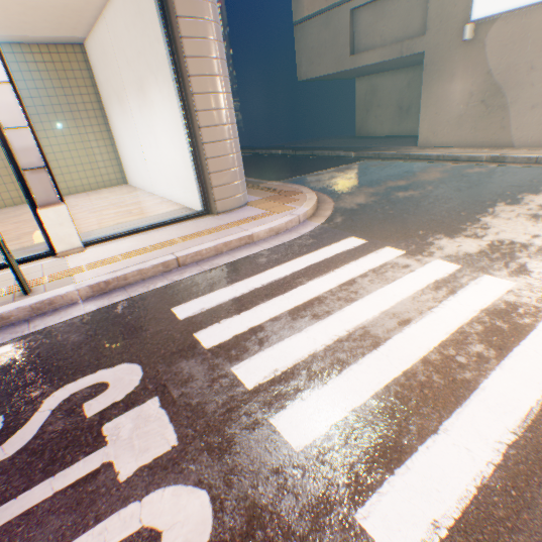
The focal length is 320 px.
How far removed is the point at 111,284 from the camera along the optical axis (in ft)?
15.2

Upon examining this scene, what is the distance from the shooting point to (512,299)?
326 cm

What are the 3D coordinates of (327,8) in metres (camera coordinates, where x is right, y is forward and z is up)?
(2.58, 14.87, 11.76)

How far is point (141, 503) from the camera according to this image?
6.29ft

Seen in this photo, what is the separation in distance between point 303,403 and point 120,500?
1.30m

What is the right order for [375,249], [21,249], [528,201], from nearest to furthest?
[375,249] < [528,201] < [21,249]

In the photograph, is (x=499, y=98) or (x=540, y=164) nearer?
(x=540, y=164)

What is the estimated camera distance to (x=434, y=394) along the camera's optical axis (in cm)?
232

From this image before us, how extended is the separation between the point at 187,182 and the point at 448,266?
19.2ft

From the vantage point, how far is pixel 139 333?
11.9ft

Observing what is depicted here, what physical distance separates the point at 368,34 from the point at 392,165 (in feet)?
21.8

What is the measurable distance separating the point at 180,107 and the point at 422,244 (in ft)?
17.1

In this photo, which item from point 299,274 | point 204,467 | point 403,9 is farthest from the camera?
point 403,9

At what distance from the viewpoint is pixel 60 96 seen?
36.1ft

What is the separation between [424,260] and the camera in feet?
14.2

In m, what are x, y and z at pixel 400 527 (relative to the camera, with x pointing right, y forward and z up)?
(0.67, 1.60, -1.34)

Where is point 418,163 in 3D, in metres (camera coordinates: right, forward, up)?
(5.20, 11.26, 3.79)

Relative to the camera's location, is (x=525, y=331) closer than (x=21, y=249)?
Yes

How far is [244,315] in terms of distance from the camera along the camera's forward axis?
3669 millimetres

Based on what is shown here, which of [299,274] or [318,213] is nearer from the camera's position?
[299,274]

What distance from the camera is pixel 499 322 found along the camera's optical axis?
9.69 feet

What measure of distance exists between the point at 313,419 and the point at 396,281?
2.27 metres

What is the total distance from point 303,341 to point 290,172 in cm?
1060
